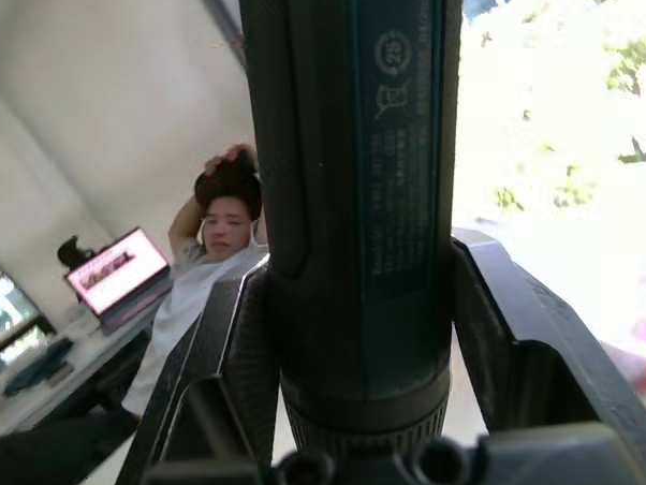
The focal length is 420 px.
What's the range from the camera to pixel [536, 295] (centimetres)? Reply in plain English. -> Looking through the camera, pixel [536, 295] is about 6.6 centimetres away.
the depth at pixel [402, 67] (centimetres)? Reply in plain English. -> The camera sees pixel [402, 67] at a depth of 6.0 centimetres.
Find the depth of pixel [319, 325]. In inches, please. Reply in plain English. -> The distance between the lens and pixel [319, 325] is 3.0 inches.
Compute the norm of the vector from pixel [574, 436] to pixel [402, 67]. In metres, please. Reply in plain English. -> Straight-line distance, pixel [574, 436] to pixel [402, 67]: 0.053 metres.
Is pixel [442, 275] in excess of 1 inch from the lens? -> Yep.
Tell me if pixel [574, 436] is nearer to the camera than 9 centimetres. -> Yep.
